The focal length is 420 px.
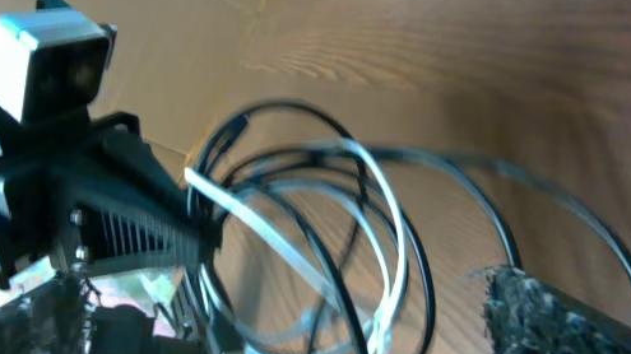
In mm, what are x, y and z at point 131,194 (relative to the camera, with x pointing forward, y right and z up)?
(181, -83, -8)

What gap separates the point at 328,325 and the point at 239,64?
742 mm

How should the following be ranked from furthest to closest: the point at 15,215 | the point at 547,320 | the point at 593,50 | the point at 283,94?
1. the point at 283,94
2. the point at 593,50
3. the point at 15,215
4. the point at 547,320

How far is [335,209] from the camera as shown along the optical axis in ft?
1.492

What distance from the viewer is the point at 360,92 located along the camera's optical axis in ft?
1.631

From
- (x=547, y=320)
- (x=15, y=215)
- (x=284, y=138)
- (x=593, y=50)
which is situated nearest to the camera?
(x=547, y=320)

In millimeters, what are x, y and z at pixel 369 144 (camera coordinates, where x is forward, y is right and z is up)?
(447, 56, 35)

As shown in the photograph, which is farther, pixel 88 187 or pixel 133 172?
pixel 133 172

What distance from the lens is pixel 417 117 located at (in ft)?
1.313

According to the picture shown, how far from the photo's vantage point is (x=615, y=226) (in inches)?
9.48

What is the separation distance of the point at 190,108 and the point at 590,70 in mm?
861

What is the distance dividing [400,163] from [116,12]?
0.774 metres

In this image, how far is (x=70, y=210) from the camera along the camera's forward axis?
7.01 inches

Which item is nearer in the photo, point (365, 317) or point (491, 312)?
point (491, 312)

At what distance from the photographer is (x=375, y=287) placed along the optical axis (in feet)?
1.208

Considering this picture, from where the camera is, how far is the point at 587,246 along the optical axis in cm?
24.9

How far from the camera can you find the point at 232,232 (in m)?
0.656

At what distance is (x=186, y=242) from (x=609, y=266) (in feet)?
0.726

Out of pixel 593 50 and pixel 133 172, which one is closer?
pixel 133 172

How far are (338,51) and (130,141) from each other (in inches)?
16.54

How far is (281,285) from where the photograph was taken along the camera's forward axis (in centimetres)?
48.6

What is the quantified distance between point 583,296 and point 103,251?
0.252 m

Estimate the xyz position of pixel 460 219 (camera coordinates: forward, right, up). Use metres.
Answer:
(0.322, 0.108, -0.032)
